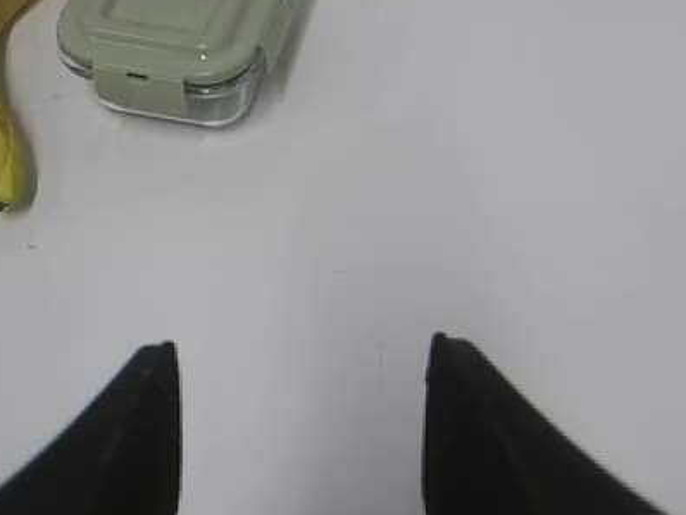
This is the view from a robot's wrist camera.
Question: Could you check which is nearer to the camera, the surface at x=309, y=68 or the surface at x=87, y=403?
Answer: surface at x=87, y=403

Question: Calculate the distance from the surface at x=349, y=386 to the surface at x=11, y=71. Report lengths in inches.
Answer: 11

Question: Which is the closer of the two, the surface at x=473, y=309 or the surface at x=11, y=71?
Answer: surface at x=473, y=309

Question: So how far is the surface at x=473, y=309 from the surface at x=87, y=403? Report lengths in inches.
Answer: 7

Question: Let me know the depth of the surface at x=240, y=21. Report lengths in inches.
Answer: 16

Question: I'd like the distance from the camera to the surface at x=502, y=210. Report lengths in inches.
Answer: 17

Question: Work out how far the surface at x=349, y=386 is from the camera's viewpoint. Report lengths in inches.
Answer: 15

